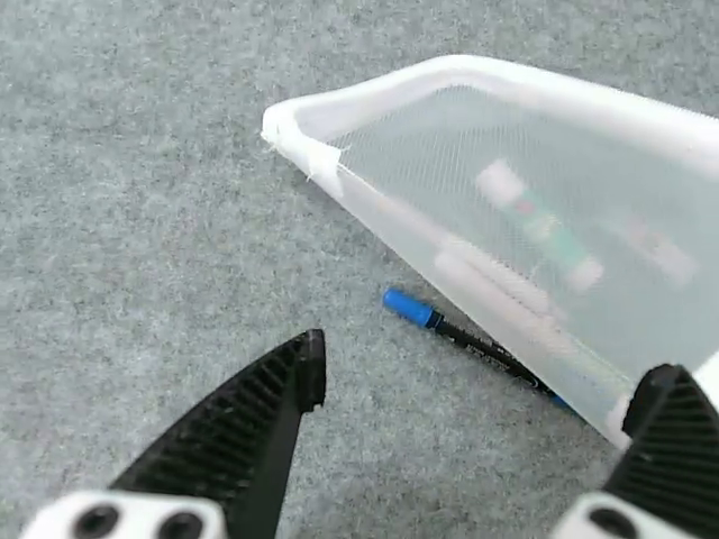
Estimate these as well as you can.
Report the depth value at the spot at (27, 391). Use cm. 24.5 cm
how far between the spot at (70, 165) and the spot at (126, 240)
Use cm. 5.0 cm
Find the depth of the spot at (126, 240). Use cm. 26.2 cm
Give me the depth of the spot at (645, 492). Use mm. 77 mm
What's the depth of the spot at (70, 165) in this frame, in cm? 26.6 cm
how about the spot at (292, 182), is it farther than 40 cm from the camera No
